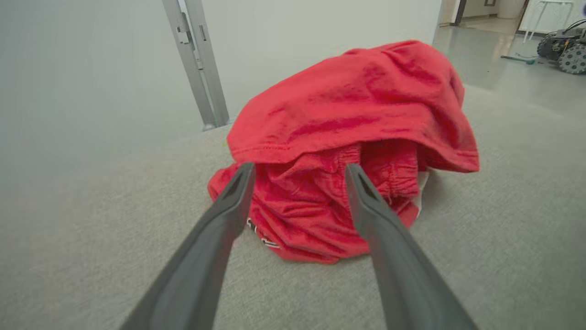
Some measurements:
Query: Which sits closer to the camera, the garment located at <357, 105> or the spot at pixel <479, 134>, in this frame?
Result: the garment located at <357, 105>
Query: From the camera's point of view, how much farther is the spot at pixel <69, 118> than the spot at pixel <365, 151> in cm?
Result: 33.4cm
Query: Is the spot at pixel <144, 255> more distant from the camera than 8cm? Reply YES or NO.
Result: YES
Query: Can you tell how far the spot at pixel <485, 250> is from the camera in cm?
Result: 18.0cm
